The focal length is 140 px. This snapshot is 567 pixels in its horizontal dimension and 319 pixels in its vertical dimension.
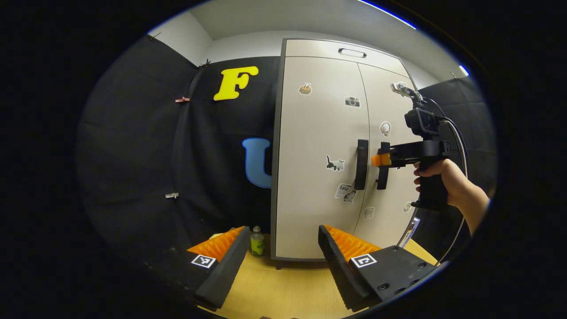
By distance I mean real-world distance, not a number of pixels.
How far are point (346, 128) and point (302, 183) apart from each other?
21.7 centimetres

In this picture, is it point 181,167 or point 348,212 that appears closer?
point 348,212

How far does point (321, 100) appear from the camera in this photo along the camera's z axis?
36.3 cm

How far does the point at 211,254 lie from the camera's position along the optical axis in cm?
7.8

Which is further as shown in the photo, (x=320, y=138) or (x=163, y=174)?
(x=163, y=174)

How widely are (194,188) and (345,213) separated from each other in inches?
35.14

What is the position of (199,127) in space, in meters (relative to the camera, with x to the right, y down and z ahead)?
(-0.534, -0.251, 0.774)

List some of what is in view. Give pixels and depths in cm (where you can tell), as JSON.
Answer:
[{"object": "small green bottle", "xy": [257, 241], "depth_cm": 55.1}, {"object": "light wooden floor", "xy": [288, 288]}]

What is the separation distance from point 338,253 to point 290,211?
330mm

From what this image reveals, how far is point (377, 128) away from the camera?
1.130ft

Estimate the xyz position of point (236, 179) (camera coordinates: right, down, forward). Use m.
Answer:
(-0.278, 0.119, 0.819)

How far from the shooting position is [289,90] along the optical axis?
372mm

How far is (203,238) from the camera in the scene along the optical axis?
0.84m

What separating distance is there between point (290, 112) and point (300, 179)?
21.3cm

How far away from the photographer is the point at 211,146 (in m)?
0.80

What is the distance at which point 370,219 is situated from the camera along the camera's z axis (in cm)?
36.5

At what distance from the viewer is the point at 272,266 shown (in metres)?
0.48
